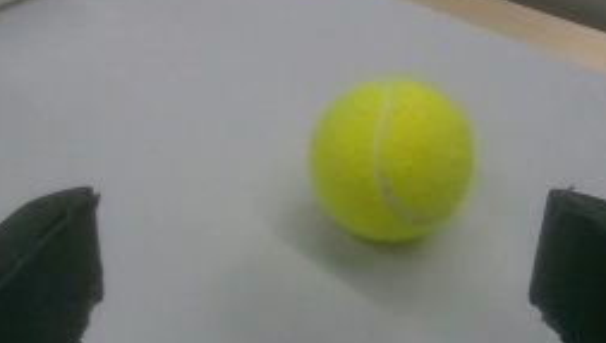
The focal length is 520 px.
* **which nearer the ball seen at (391, 157) vs pixel (61, 61):** the ball seen at (391, 157)
* **pixel (238, 332) depth from viewpoint:** 19.8 centimetres
* **camera-to-pixel (166, 137) distance:** 27.2 centimetres
* **camera depth of pixel (530, 99):** 31.5 centimetres
* **range to pixel (461, 44):** 35.4 centimetres
* **pixel (46, 63) depth from viewpoint:** 31.2 centimetres
* **pixel (576, 233) depth estimate:** 8.6 centimetres
